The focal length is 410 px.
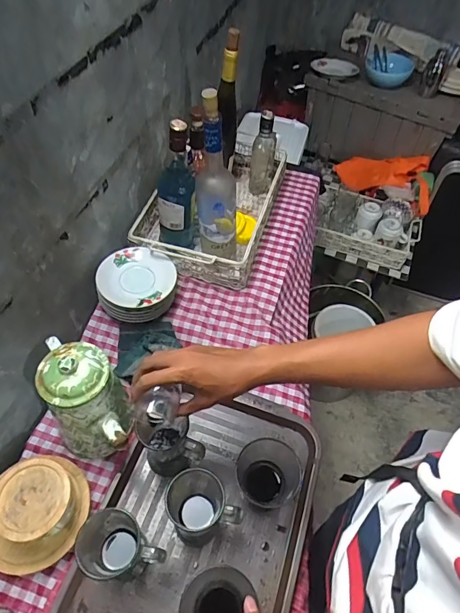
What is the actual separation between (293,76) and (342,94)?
34.6 cm

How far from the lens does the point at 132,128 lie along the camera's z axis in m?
0.797

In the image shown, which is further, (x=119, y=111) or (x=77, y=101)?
(x=119, y=111)

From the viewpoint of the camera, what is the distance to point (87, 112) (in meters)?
0.641

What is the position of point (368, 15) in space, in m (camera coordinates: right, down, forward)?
(0.526, -1.105, 1.542)

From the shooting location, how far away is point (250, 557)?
60.4 cm

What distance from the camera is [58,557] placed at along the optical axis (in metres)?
0.577

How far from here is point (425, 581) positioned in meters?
0.305

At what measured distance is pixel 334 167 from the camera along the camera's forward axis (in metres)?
1.705

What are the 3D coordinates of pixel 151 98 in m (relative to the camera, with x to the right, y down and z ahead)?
(-0.160, -0.425, 0.829)

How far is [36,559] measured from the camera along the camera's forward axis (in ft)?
1.867

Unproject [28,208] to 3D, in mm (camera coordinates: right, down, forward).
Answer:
(-285, -138, 572)

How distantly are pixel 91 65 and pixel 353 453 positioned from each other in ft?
4.416

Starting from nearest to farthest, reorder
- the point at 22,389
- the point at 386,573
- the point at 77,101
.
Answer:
the point at 386,573
the point at 77,101
the point at 22,389

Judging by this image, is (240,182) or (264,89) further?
(264,89)

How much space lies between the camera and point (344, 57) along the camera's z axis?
60.57 inches

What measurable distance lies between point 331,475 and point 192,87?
1.267m

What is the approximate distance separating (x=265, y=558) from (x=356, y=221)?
1.131 m

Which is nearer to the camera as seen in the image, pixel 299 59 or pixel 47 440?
pixel 47 440

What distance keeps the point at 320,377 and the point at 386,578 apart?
0.629ft

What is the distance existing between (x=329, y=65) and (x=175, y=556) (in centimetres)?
161.8

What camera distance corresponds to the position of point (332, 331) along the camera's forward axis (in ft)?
4.783

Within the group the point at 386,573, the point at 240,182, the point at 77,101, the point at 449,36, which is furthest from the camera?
the point at 449,36
